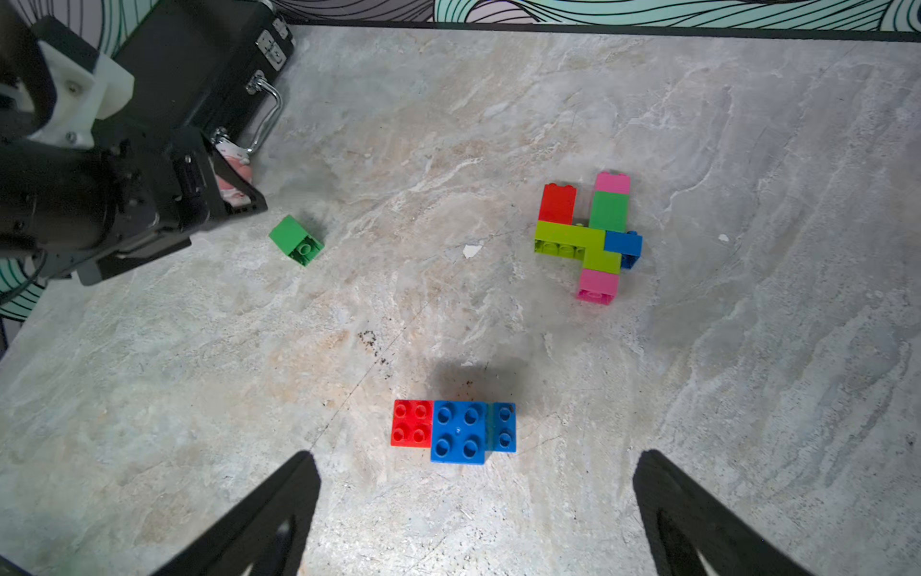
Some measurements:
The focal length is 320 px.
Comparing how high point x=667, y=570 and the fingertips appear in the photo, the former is lower.
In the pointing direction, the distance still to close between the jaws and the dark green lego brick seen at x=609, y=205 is 25.9 cm.
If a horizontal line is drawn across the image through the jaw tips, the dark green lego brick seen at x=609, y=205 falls above it.
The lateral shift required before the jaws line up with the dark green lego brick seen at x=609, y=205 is 13.6 cm right.
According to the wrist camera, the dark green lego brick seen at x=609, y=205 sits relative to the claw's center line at 1.0 cm up.
